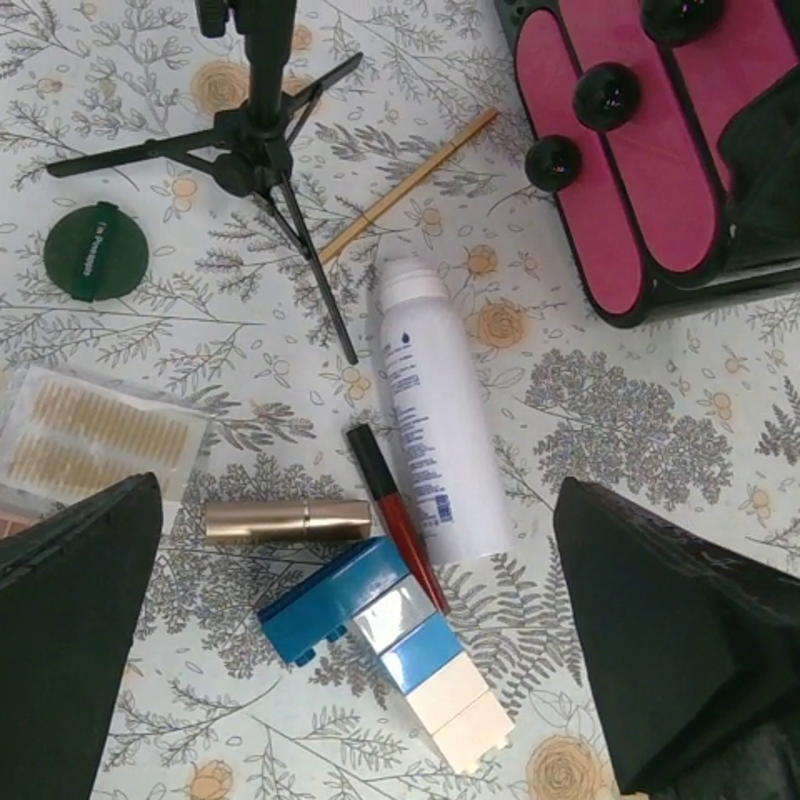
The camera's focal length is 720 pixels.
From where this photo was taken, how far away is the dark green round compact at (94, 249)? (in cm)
Around 36 cm
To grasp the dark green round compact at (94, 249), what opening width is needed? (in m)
Around 0.05 m
